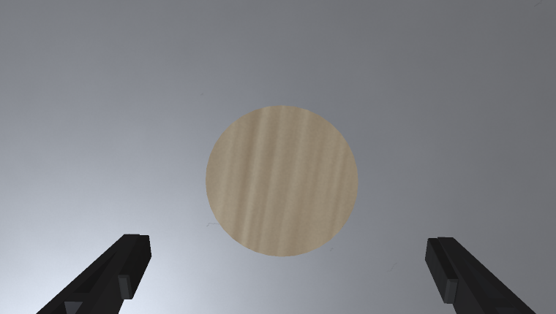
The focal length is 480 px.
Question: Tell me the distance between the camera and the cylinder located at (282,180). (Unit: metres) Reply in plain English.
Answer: The camera is separated from the cylinder located at (282,180) by 0.147 metres.

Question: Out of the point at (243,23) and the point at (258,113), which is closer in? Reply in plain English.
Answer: Depth-wise, of the point at (243,23) and the point at (258,113), the nearer is the point at (258,113).

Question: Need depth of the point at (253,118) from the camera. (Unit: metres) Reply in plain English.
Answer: From the lens, the point at (253,118) is about 0.145 metres away.

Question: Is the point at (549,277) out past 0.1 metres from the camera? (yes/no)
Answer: Yes

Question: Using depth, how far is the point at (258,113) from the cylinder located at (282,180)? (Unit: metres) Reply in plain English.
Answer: A string stretched from the point at (258,113) to the cylinder located at (282,180) would measure 0.022 metres.

